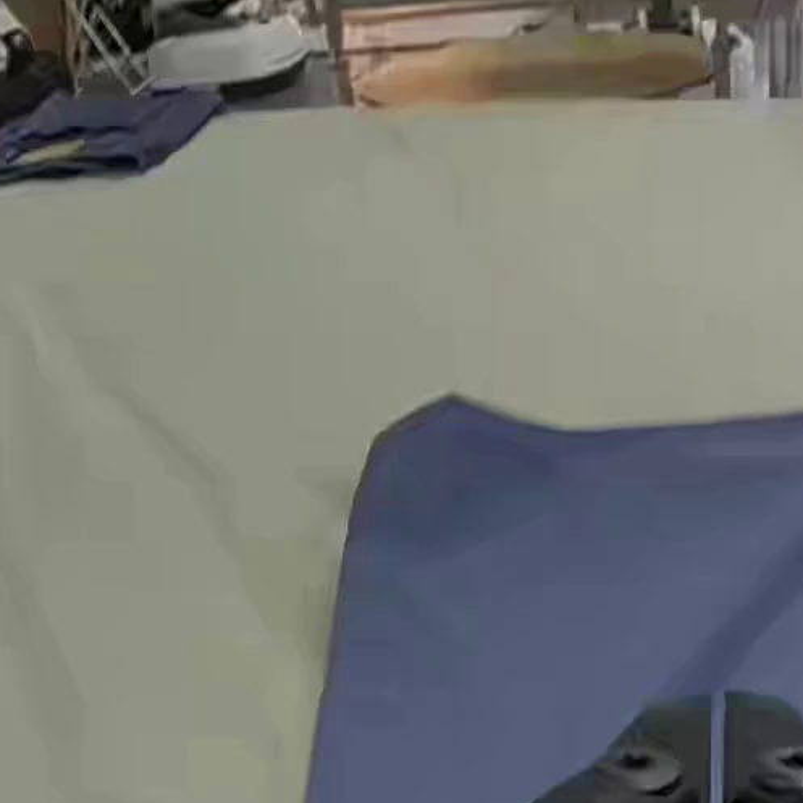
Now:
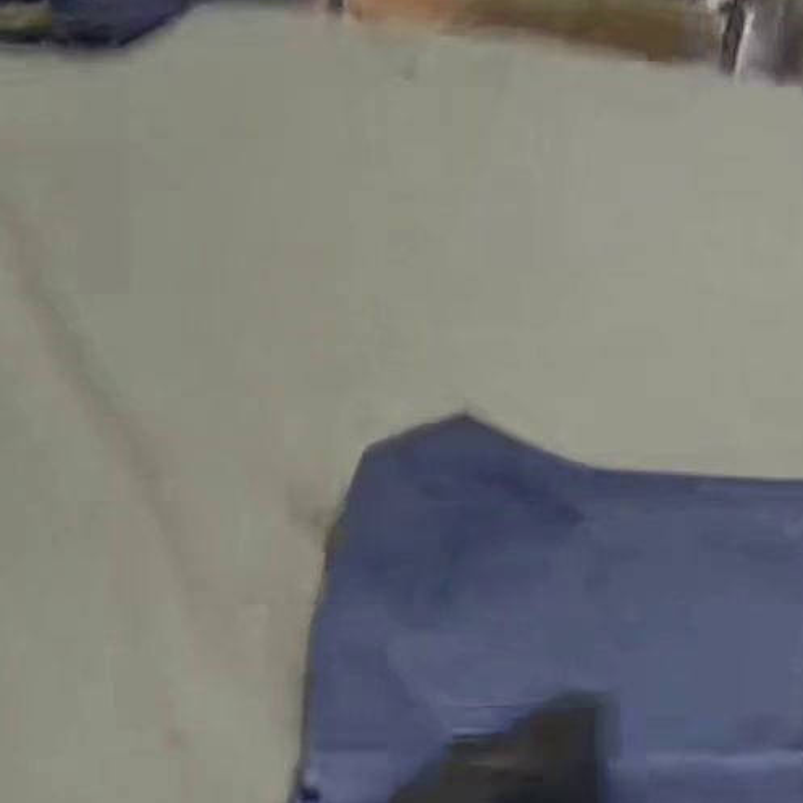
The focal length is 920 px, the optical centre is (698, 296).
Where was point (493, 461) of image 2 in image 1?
[479, 432]
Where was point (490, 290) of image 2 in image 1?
[483, 310]
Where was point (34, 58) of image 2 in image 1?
[74, 185]
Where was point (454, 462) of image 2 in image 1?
[448, 436]
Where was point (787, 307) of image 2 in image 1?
[746, 286]
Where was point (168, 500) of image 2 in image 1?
[225, 501]
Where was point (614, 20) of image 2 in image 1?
[613, 69]
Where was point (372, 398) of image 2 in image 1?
[383, 401]
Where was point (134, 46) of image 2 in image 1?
[163, 160]
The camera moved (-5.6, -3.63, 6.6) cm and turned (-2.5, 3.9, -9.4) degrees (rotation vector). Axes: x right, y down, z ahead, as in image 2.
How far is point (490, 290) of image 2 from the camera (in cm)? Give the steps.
In image 1: (483, 310)
Lens distortion: small
With the camera's turn undone = (483, 310) rotated by (2.5, -3.9, 9.4) degrees = (420, 229)
Shift in x = 420 - 490 = -70 px
Pixels from centre = 420 - 698 = -278 px
Depth = (focal length × move right - pixels from centre × move ahead) / shift = (920 × (-5.6) - (-278) × 6.6) / (-70) = (-5152 - (-1834.8)) / (-70) = -3317.2 / (-70) = 47.4 cm
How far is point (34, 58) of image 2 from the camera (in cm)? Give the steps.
In image 1: (74, 185)
Lens distortion: too large to triangulate
Estimated depth ≈ 65.8 cm
